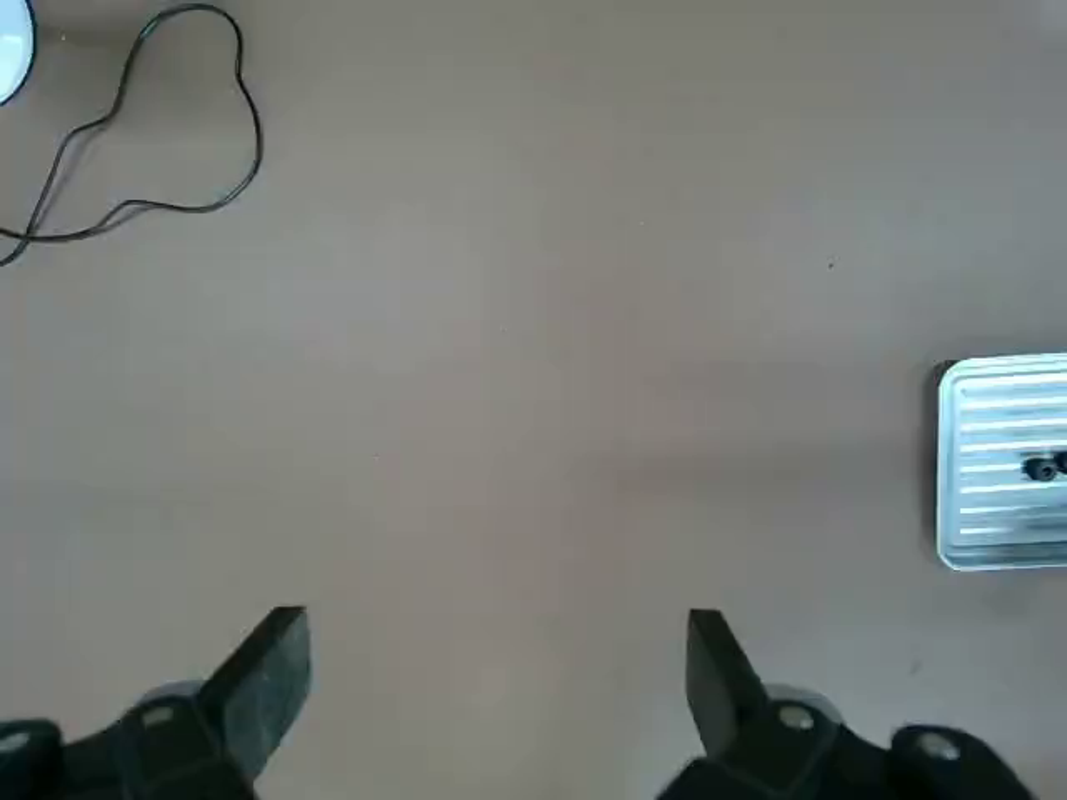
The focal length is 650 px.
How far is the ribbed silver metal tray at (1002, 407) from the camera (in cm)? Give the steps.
Physical size ≈ 19.7 cm
Edge pixels: (1001, 357), (1001, 567)
Size in the image = 567 − 357 = 210 px
Depth = focal length × physical size / size in the image = 650 × 19.7 / 210 = 61.0 cm
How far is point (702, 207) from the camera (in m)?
0.57
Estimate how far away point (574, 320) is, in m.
0.59
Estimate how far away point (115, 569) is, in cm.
63.3
